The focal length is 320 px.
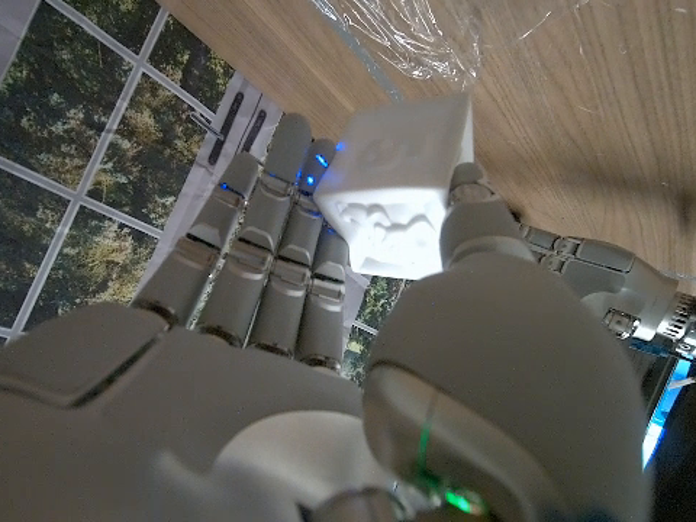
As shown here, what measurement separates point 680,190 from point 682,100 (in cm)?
12.9

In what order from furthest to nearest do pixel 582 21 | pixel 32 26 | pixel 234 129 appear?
pixel 234 129 → pixel 32 26 → pixel 582 21

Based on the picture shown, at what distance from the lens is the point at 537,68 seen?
0.296 meters

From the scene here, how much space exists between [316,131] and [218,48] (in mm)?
201

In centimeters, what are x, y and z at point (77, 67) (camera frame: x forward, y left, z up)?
(40.2, 36.1, 23.8)

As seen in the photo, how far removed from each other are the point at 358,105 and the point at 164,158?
30.5 cm

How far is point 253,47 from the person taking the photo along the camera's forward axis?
17.46 inches

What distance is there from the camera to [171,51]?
466 mm

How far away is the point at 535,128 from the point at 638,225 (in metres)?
0.205

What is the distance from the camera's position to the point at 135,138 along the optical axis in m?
0.453

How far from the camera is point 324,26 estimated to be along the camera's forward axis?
353 millimetres

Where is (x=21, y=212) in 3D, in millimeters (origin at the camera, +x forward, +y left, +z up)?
(385, 432, 59)

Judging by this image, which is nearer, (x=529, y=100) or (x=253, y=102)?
(x=529, y=100)

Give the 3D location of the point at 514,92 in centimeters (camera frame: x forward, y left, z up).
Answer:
(32.8, -15.4, 14.7)

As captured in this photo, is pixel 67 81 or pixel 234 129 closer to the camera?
pixel 67 81

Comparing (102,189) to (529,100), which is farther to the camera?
(102,189)

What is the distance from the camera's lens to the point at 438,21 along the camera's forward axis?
0.290 meters

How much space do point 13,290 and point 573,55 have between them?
26.17 inches

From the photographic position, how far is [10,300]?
1.293 feet

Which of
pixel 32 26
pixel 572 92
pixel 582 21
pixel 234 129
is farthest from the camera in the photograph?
pixel 234 129

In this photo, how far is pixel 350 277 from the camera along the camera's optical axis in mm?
781

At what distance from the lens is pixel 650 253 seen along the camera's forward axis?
496 mm

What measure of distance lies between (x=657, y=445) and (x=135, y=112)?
210.0cm
